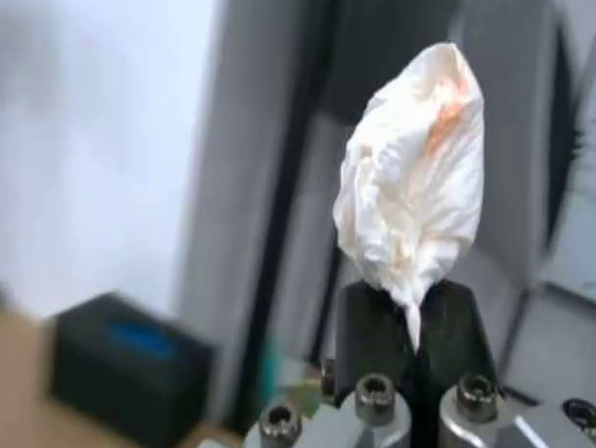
Which is nearest the camera out of the spot at pixel (x=234, y=239) and the spot at pixel (x=140, y=105)? Use a full sentence.

Of the spot at pixel (x=234, y=239) and the spot at pixel (x=140, y=105), the one in front from the camera's view is the spot at pixel (x=140, y=105).

Which is nearest the camera out of the spot at pixel (x=44, y=102) and the spot at pixel (x=518, y=339)? Use a full sentence.

Of the spot at pixel (x=44, y=102) and the spot at pixel (x=518, y=339), the one in front from the camera's view is the spot at pixel (x=44, y=102).

Give an estimate of the distance between the spot at pixel (x=76, y=188) and the spot at pixel (x=518, y=339). Use a full sentence.

In the real scene, the spot at pixel (x=76, y=188) and the spot at pixel (x=518, y=339) are separated by 259.9 cm, point to point.

How far is it from the spot at pixel (x=117, y=298) over to the spot at pixel (x=178, y=350)? Use a full sentence.

The distance of the spot at pixel (x=117, y=298) from the spot at pixel (x=178, y=350) is about 12.5 cm.

How far does the camera sit from the spot at pixel (x=76, y=188)? Use a full sentence.

Seen from the camera, the spot at pixel (x=76, y=188) lies at a depth of 77.9 cm.

I want to know how far the spot at pixel (x=178, y=350) is from the camera. Use a full sentence.

The camera sees the spot at pixel (x=178, y=350) at a depth of 73.5 cm.

the depth at the spot at pixel (x=117, y=298)? Use a full sentence.

The estimated depth of the spot at pixel (x=117, y=298) from the camera is 77.9 cm.

Estimate how far the spot at pixel (x=234, y=239) lies from the spot at pixel (x=44, y=102) in the physical scene. Reply in plain English.

Straight-line distance, the spot at pixel (x=44, y=102) to the spot at pixel (x=234, y=239): 35.3 cm.

